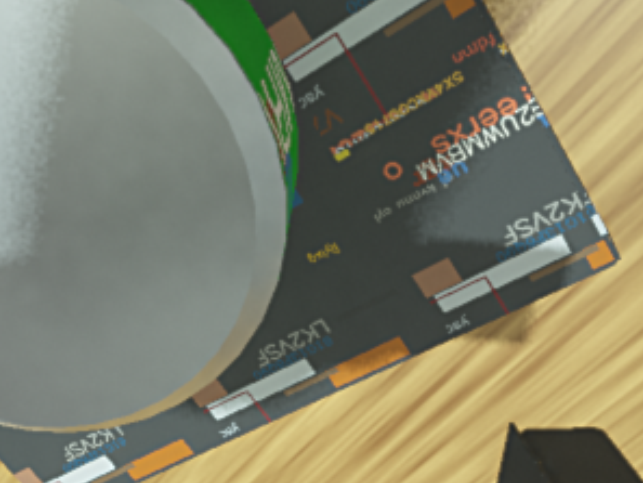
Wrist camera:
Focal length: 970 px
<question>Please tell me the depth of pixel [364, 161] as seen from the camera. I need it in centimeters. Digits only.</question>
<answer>17.4</answer>
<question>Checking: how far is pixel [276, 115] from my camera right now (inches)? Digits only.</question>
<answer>5.7</answer>
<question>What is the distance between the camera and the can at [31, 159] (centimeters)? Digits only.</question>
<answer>13.8</answer>
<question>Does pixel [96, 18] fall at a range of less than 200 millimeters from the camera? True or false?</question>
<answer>true</answer>
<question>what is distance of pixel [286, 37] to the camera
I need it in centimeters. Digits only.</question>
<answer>16.5</answer>
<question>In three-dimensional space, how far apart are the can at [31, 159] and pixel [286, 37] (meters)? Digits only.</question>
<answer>0.049</answer>
